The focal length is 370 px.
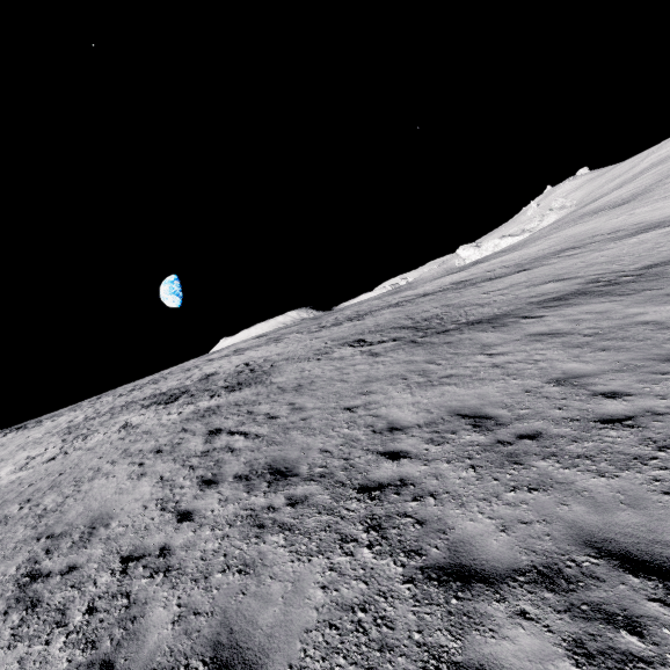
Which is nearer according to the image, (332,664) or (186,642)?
(332,664)

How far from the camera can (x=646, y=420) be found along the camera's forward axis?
593cm

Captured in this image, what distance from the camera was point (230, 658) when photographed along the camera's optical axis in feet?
12.8

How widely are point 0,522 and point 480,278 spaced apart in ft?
104

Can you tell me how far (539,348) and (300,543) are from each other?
8.59m

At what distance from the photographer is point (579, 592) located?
11.7ft

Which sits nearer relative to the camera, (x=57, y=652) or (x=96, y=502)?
(x=57, y=652)

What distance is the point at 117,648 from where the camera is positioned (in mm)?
4456

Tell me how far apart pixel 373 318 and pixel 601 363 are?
21119mm

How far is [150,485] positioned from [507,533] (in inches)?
324

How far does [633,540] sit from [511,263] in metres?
33.8

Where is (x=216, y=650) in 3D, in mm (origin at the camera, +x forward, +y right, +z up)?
(4030, -1271, -3368)

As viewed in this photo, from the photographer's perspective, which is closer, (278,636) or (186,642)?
(278,636)

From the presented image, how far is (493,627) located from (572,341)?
354 inches

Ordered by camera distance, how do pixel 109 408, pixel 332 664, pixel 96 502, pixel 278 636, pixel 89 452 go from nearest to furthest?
pixel 332 664, pixel 278 636, pixel 96 502, pixel 89 452, pixel 109 408

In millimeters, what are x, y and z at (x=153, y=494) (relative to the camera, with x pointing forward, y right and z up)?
(8574, -4187, -3671)

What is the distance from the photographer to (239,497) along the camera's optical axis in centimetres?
715

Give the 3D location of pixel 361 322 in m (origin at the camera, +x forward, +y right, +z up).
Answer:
(29.01, 2.01, 0.95)

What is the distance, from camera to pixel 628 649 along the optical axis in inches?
119

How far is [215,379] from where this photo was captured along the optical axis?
24817 mm

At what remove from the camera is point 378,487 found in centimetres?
617

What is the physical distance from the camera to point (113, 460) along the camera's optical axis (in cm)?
1259

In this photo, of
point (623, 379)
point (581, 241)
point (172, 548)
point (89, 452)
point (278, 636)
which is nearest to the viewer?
point (278, 636)
